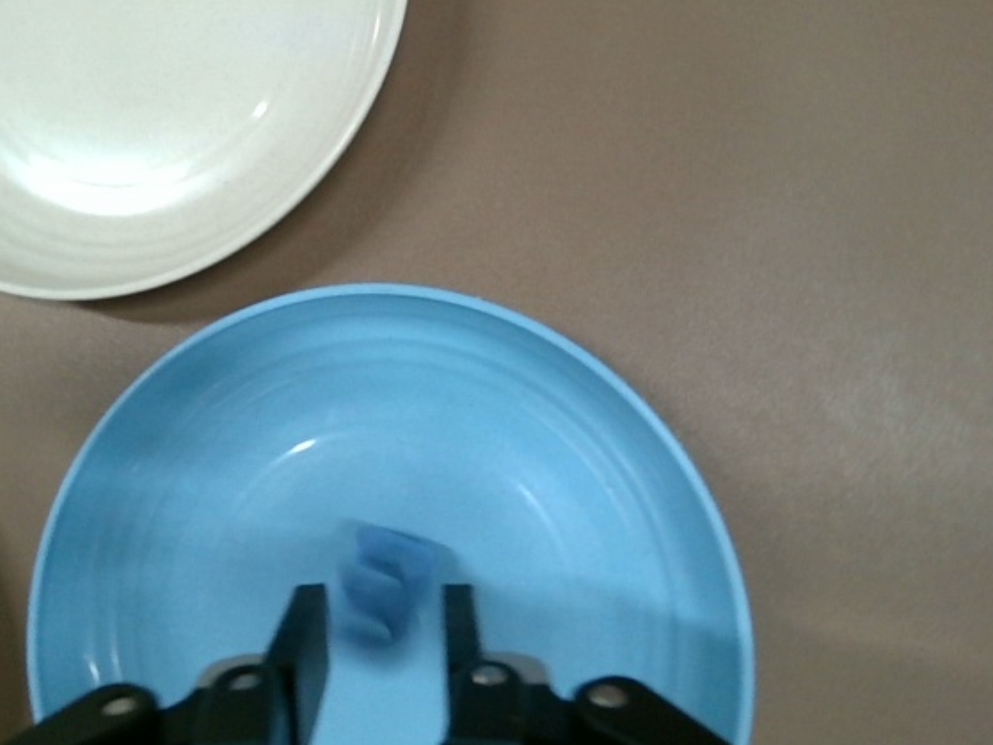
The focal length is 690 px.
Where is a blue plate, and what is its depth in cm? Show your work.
Location: (411, 409)
Edges: (59, 494), (721, 521)
Apparent span = sqrt((721 - 59)^2 + (521 - 494)^2) = 663 px
Physical span ≈ 17.8 cm
Depth = focal length * physical span / apparent span = 690 * 17.8 / 663 = 18.5 cm
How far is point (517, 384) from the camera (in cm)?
19.3
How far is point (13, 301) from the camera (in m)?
0.23
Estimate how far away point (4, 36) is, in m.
0.23
